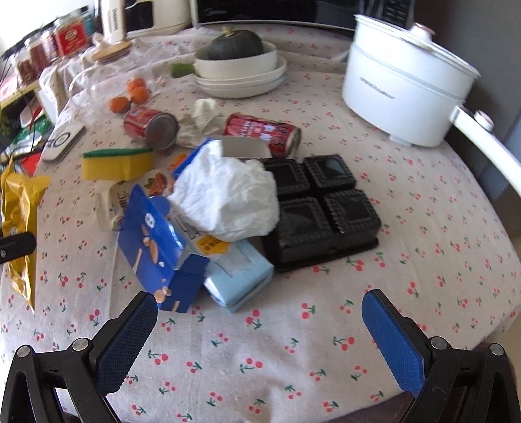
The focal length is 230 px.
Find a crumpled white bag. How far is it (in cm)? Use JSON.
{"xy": [228, 198], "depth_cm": 14.3}
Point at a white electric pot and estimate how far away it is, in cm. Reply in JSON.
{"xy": [401, 94], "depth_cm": 25.5}
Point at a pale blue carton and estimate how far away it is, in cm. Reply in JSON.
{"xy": [238, 277], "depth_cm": 15.4}
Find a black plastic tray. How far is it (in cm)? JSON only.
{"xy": [322, 208], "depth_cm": 20.7}
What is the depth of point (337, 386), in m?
0.135
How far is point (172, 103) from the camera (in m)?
0.346
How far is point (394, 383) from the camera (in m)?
0.132
